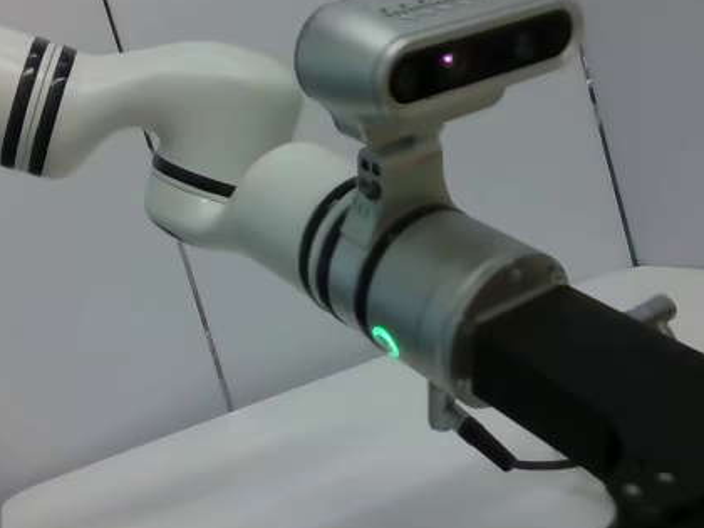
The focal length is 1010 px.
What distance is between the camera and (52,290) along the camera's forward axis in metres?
0.837

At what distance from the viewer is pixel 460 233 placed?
1.243 ft

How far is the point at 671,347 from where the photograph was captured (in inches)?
12.96

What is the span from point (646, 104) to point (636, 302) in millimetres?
177

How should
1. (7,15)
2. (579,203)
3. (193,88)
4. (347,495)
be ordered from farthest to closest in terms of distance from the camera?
(579,203), (7,15), (347,495), (193,88)

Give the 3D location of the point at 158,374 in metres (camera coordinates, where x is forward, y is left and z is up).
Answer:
(0.865, 0.164, -0.094)

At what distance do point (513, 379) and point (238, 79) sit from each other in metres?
0.215

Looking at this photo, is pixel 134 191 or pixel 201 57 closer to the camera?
pixel 201 57

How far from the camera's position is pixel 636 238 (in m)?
0.967

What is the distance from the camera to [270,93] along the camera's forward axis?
48.3cm

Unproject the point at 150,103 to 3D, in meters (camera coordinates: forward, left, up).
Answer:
(0.473, 0.094, 0.075)

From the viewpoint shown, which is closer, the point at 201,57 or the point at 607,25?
the point at 201,57

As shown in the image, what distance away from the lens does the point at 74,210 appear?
83.8 cm

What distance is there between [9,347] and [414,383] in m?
0.330

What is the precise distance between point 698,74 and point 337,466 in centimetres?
43.4

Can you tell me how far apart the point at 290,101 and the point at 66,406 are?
454 mm

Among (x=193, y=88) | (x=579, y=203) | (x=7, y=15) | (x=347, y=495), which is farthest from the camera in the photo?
(x=579, y=203)

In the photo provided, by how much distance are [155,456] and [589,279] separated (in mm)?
439

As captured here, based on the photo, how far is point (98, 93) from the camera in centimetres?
46.7

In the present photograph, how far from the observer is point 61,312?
2.757 ft

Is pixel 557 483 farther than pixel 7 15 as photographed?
No

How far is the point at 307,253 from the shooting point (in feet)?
1.386

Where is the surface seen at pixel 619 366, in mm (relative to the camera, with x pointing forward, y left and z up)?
(325, -85, -33)
